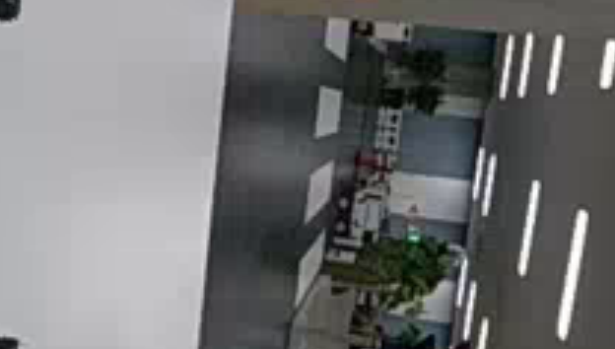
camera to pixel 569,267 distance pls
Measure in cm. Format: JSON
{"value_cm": 632.5}

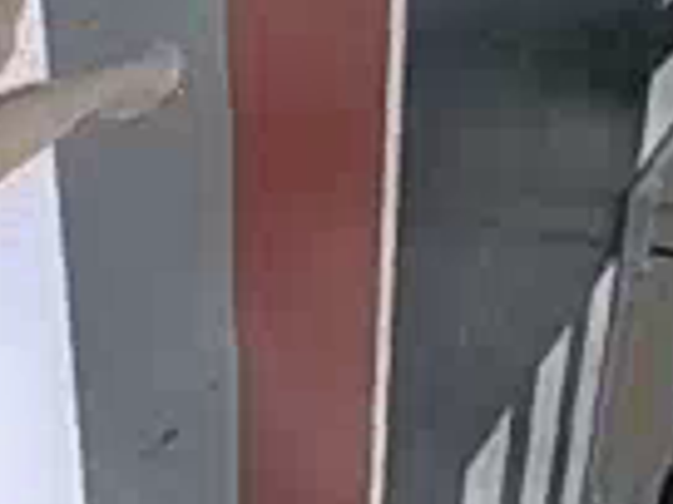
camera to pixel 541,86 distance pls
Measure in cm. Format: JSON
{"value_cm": 452.2}

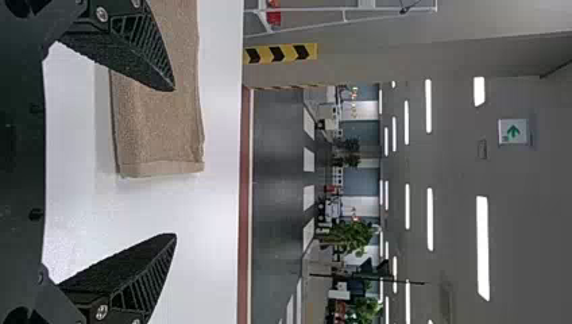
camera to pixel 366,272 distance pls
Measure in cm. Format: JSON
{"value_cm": 650.6}

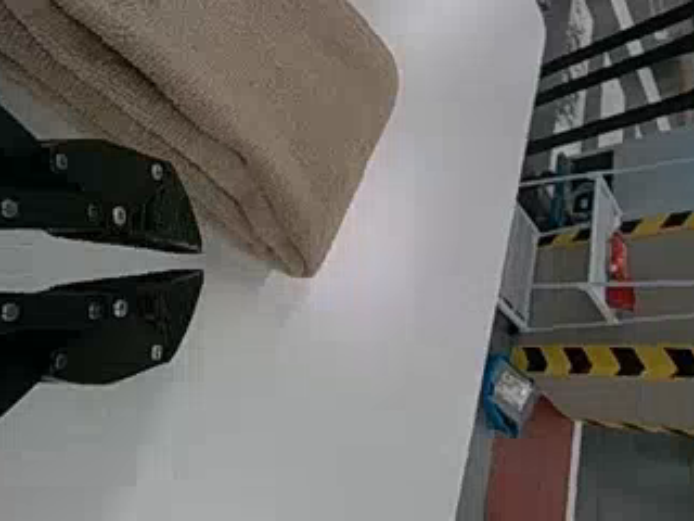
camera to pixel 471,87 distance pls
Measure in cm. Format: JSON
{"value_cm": 50.7}

